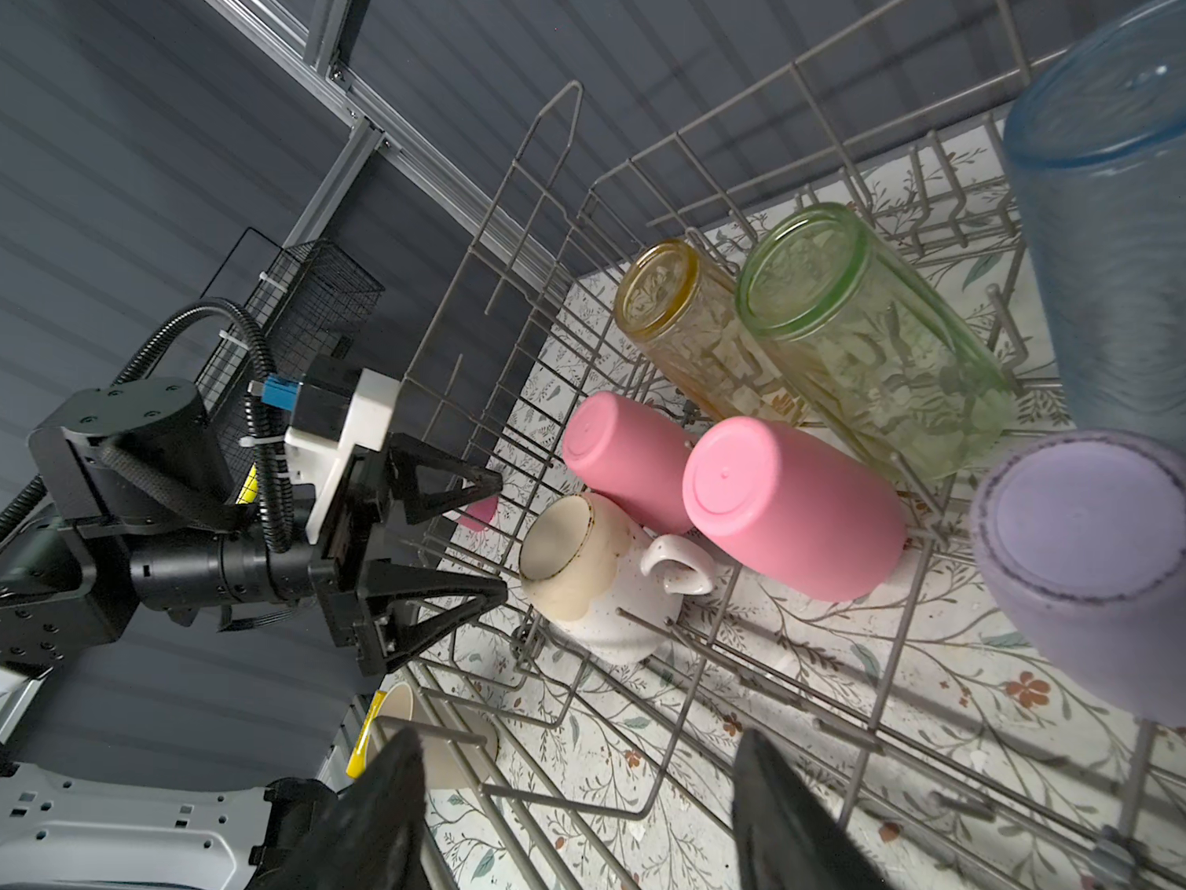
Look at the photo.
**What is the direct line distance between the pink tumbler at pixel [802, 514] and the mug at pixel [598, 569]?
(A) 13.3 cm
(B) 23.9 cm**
(A) 13.3 cm

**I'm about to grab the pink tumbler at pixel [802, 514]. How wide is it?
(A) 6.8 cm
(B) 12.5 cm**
(A) 6.8 cm

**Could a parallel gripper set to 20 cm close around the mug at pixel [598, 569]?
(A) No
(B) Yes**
(B) Yes

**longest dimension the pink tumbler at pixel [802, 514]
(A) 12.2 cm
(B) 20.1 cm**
(A) 12.2 cm

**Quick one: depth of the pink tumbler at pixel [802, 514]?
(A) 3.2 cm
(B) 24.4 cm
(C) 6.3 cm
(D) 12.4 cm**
(B) 24.4 cm

